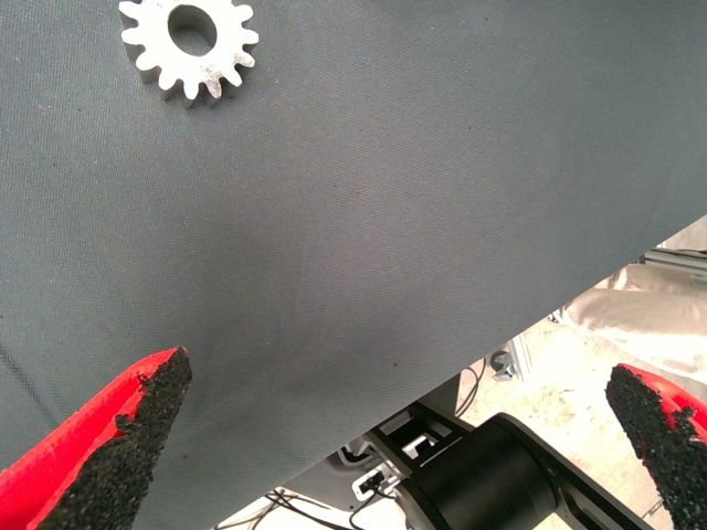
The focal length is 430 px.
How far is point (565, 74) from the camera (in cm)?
23.3
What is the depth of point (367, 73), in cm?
18.9
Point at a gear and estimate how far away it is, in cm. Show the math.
Location: (217, 19)
Endpoints: (128, 51), (244, 51)
Span in the image = 244 - 128 = 116 px
Actual span ≈ 3.7 cm
Depth = focal length × actual span / span in the image = 430 × 3.7 / 116 = 13.7 cm
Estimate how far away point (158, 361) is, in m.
0.09
